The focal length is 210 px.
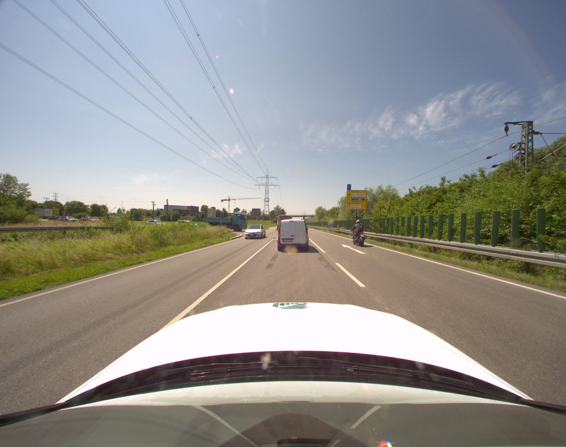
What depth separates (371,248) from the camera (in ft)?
41.4

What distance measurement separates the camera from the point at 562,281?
524 centimetres

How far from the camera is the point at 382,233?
631 inches

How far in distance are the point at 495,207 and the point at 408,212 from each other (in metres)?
8.67

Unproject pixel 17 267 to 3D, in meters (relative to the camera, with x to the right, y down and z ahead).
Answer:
(-8.16, 1.35, 6.41)

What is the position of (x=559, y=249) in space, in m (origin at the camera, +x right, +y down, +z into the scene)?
(7.41, 0.73, 5.76)

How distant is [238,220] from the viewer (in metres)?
38.2

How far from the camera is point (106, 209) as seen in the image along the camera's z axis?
21.3 meters

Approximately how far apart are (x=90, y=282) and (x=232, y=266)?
387 centimetres

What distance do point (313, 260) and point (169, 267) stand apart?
5404 mm

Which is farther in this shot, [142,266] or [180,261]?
[180,261]

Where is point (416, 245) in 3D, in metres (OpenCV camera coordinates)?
(7.26, 1.29, 11.90)

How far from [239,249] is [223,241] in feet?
21.5

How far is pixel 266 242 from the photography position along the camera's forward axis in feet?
56.8

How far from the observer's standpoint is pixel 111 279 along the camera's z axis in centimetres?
606

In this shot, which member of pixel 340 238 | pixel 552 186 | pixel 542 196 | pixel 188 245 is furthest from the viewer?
pixel 340 238

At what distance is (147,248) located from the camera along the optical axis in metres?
12.5

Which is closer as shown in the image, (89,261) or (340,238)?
(89,261)

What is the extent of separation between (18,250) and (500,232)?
60.9 ft

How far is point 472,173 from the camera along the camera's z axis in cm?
1187

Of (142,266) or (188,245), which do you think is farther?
(188,245)

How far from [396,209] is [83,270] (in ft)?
69.4

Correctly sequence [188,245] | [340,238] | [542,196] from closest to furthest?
[542,196] < [188,245] < [340,238]
